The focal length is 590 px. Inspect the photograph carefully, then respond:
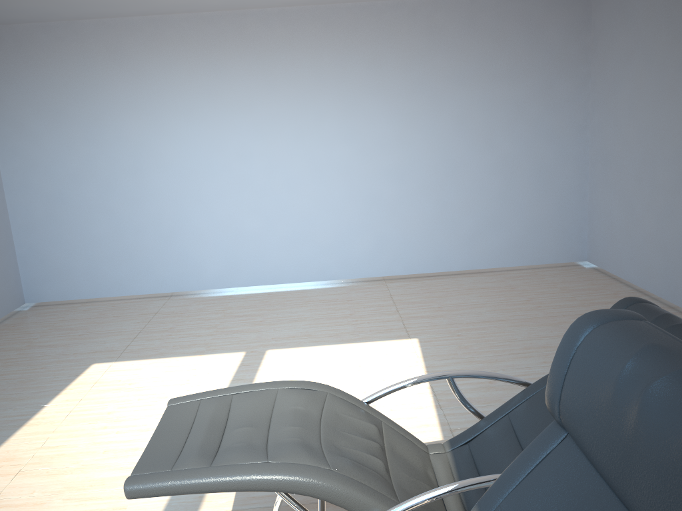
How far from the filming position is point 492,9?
6.08 m

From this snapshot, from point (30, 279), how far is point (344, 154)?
3697 millimetres

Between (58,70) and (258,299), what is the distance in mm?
3100

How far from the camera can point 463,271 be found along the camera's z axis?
6654 millimetres

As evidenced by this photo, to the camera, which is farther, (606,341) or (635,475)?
(606,341)

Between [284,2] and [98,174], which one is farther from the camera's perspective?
[98,174]

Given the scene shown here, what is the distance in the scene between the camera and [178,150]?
6.25 m

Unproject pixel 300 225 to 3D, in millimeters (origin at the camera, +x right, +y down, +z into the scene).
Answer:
(-449, -332, 6472)

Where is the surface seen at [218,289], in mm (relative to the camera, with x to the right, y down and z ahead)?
(-1362, 375, 6584)

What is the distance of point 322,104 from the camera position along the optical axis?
6.21 meters

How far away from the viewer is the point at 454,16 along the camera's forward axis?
6079 mm

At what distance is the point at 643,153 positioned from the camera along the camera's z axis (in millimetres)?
5362

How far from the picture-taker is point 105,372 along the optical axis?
4511mm

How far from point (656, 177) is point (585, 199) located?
1.36 m

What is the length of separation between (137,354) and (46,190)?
8.34 ft

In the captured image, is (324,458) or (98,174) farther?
(98,174)

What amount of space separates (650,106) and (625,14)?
0.97m

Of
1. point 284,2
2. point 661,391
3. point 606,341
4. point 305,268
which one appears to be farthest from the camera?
point 305,268

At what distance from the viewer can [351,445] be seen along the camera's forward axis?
2.11 meters

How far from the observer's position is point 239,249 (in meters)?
6.50

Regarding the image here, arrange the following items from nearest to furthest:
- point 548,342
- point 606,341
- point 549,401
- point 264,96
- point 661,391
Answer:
point 661,391, point 606,341, point 549,401, point 548,342, point 264,96

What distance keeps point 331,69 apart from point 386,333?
2.89 m

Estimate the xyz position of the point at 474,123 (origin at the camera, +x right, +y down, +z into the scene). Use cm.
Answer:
(143, -141, 631)
